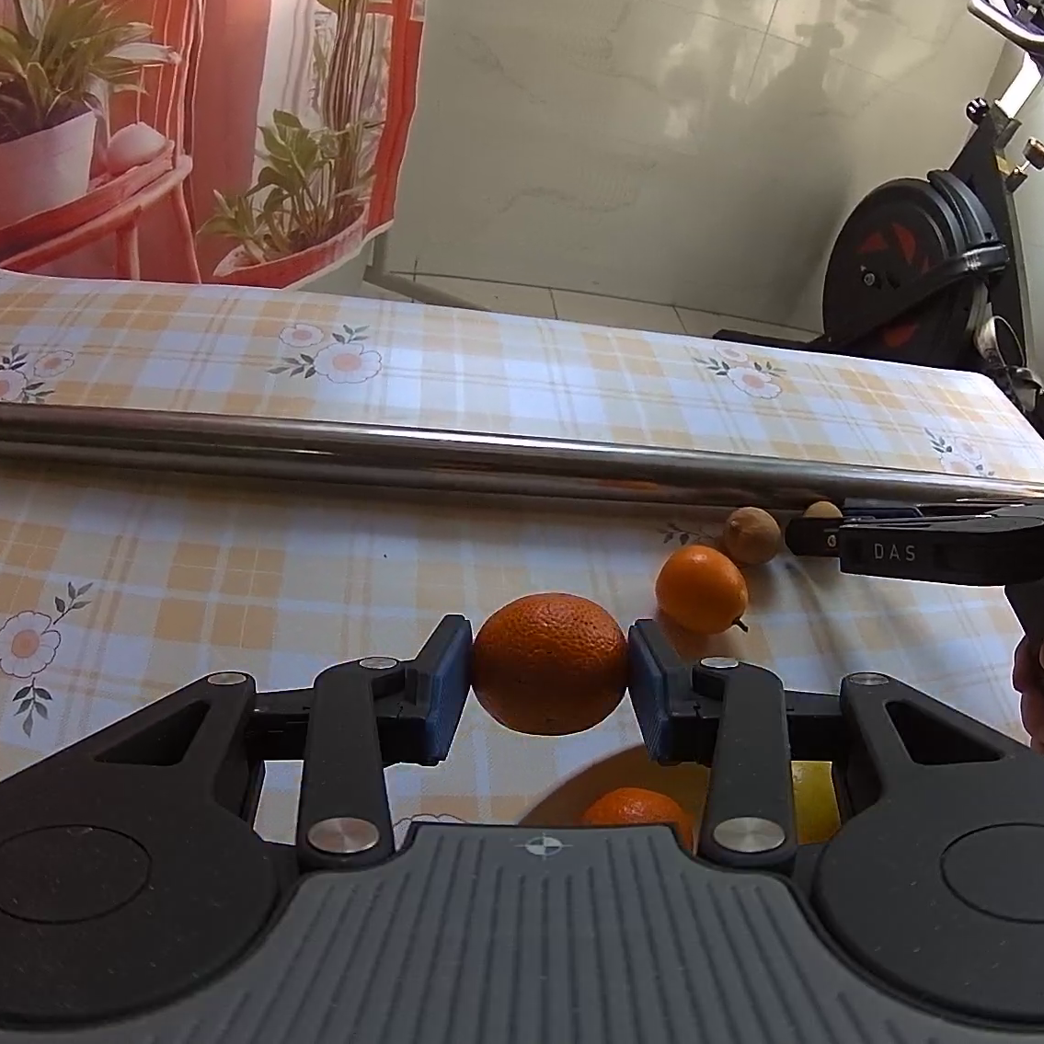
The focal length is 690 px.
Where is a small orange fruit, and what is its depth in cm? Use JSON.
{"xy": [550, 663], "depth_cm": 13.4}
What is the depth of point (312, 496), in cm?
29.6
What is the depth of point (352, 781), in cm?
7.1
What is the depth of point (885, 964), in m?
0.040
